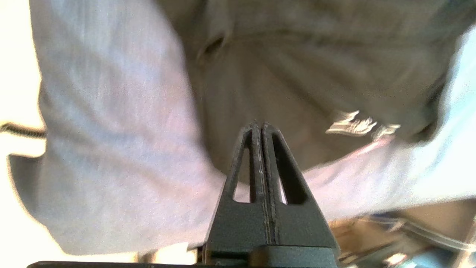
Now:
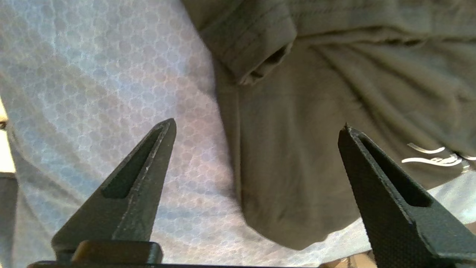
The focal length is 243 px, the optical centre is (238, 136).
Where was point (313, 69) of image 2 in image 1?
[250, 56]
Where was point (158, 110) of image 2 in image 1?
[148, 81]
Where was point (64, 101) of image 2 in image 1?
[87, 76]
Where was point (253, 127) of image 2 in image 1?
[212, 95]
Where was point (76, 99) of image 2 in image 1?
[94, 75]
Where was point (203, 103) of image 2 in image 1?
[177, 75]
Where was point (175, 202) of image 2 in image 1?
[159, 147]
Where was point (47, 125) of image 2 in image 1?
[74, 91]
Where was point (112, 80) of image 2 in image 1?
[118, 62]
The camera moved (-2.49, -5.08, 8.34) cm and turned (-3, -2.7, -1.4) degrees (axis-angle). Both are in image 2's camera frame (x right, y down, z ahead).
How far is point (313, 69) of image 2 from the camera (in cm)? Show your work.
Same point in image 1: (250, 56)
Lens distortion: small
With the camera's turn undone = (250, 56) rotated by (3, 2.7, 1.4) degrees = (264, 42)
Disparity in x = 264 − 313 = -49 px
Pixels from centre = 264 − 238 = 26 px
Depth = (focal length × move right − pixels from centre × move ahead) / disparity = (243 × (-2.49) − 26 × 8.34) / (-49) = (-605.07 − 216.84) / (-49) = -821.91 / (-49) = 16.8 cm
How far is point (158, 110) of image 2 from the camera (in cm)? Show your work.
Same point in image 1: (148, 81)
Lens distortion: small
With the camera's turn undone = (148, 81) rotated by (3, 2.7, 1.4) degrees = (161, 66)
Disparity in y = 66 − 110 = -44 px
Pixels from centre = 66 − 136 = -70 px
Depth = (focal length × move down − pixels from centre × move ahead) / disparity = (243 × (-5.08) − (-70) × 8.34) / (-44) = (-1234.44 − (-583.8)) / (-44) = -650.64 / (-44) = 14.8 cm
